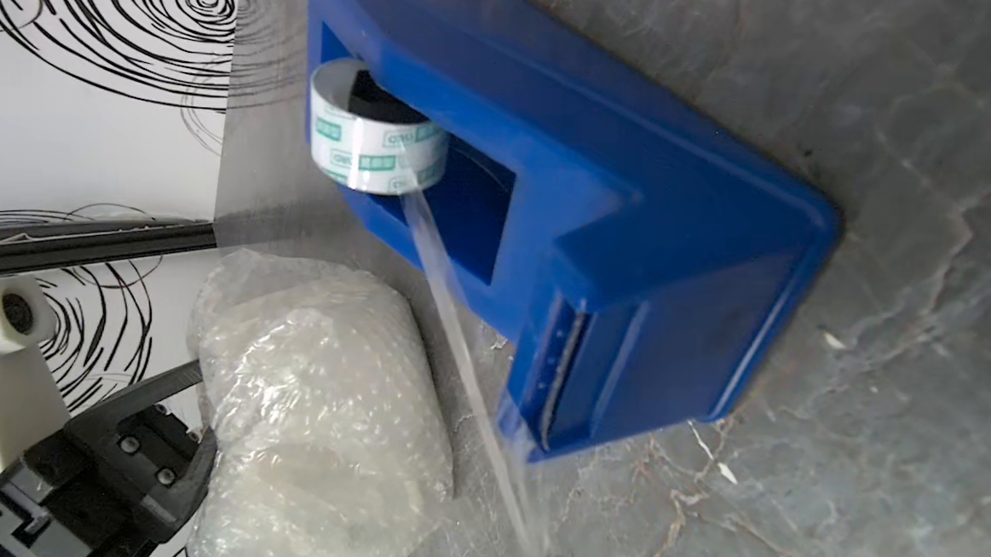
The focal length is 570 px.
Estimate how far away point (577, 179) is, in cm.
11.3
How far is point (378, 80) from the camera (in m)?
0.139
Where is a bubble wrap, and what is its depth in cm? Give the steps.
Pixel: (331, 486)
Endpoints: (218, 447), (449, 451)
Apparent span = √((449 − 218)² + (451 − 447)²) = 231 px
Real span ≈ 9.7 cm
Depth = focal length × real span / apparent span = 570 × 9.7 / 231 = 23.9 cm
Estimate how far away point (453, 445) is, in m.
0.291
